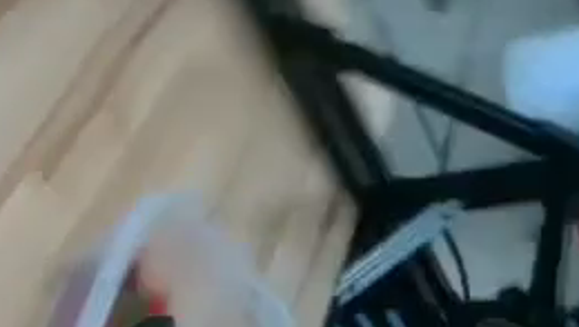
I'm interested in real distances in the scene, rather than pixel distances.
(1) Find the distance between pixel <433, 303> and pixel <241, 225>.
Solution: 323 mm
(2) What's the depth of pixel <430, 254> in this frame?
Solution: 771 mm
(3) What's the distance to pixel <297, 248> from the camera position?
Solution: 634 mm
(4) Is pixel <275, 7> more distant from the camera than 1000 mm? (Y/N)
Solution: N
